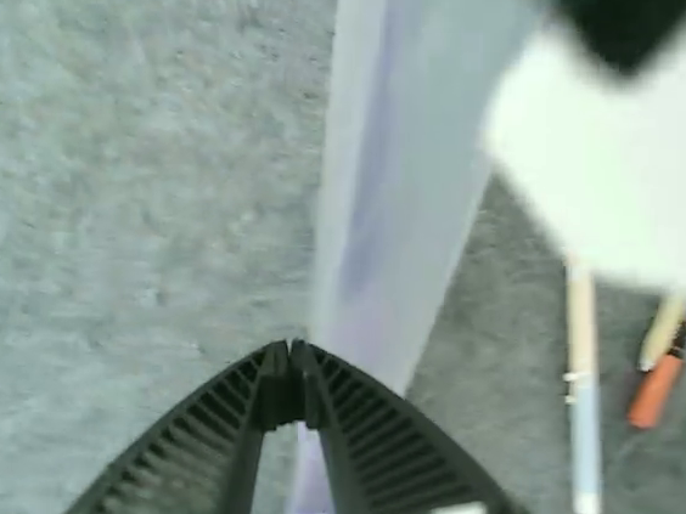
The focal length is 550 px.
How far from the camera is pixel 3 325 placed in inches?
9.00

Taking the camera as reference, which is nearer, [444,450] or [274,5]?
[444,450]

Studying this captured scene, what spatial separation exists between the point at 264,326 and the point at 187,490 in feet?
0.539

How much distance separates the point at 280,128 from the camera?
235 mm

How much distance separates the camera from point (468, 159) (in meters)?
0.241

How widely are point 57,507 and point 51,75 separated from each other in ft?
0.620

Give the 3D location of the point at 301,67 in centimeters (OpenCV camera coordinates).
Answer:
(-1.8, -8.0, 23.3)

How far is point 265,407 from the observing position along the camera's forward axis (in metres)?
0.113

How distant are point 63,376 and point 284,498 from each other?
4.51 inches

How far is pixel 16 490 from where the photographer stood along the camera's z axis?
0.245 m

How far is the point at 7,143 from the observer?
21.8 centimetres

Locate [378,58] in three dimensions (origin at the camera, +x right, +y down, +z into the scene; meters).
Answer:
(0.015, -0.083, 0.233)

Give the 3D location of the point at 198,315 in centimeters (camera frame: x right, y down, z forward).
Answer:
(-6.4, 2.6, 24.1)

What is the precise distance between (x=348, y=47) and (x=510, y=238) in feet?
0.364

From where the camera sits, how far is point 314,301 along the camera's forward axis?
0.250 meters

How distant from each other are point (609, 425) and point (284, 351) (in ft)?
0.764

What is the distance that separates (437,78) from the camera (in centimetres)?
23.2

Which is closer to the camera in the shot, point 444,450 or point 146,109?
point 444,450

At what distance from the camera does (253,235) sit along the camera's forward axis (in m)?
0.241

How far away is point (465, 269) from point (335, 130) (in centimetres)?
8.7

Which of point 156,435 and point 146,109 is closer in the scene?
point 156,435
